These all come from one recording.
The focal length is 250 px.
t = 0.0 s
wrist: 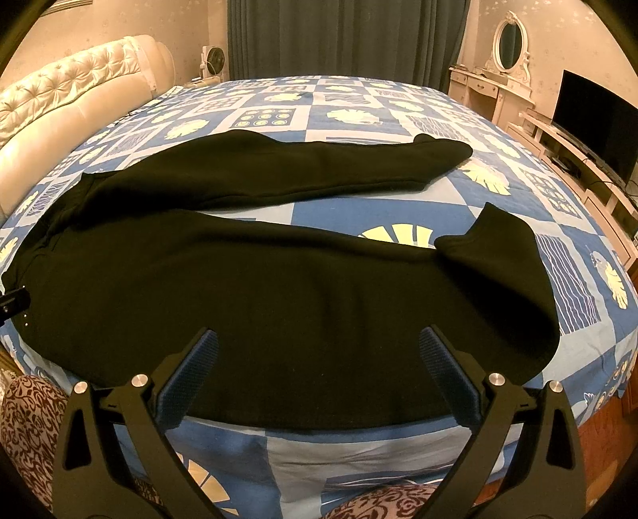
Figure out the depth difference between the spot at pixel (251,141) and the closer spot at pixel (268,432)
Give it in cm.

24.2

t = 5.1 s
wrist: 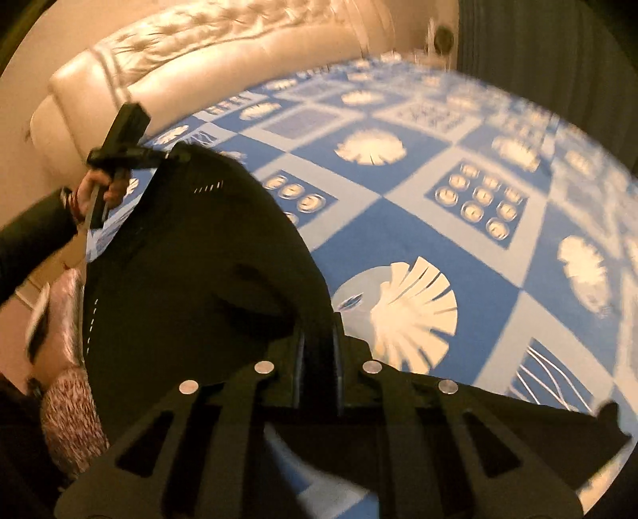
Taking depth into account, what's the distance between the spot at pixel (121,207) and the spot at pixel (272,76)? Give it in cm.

86.6

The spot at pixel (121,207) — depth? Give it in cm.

46.4

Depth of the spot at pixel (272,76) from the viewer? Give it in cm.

88.2

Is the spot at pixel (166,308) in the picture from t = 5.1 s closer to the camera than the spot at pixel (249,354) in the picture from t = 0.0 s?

no

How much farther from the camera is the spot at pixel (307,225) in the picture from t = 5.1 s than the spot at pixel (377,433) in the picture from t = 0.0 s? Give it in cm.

20.0

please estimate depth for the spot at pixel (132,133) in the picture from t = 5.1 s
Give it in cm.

28.7

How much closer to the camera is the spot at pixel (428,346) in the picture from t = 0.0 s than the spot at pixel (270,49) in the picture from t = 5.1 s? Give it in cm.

69.7

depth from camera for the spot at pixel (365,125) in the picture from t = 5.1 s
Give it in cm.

49.2

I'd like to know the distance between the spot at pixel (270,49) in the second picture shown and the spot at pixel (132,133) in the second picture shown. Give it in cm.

89.6

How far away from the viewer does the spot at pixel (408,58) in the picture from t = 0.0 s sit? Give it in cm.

207.8

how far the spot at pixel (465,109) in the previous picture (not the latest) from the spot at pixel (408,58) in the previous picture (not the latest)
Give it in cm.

208.8

